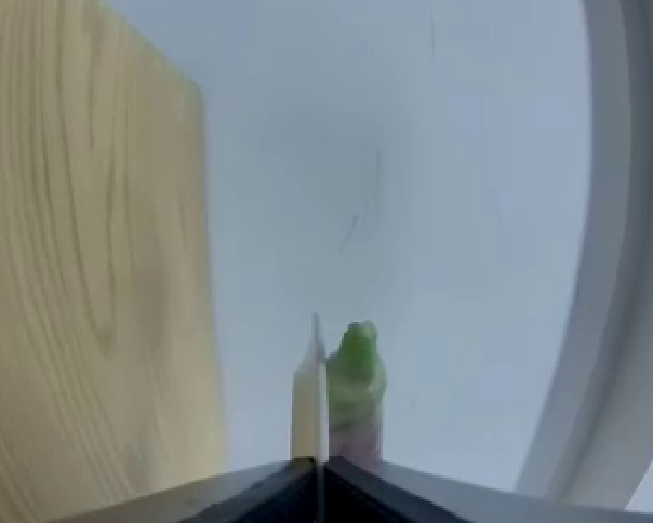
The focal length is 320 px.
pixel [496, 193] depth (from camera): 446 mm
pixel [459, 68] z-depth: 413 mm
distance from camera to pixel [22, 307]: 123 mm
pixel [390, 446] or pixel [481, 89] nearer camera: pixel [481, 89]
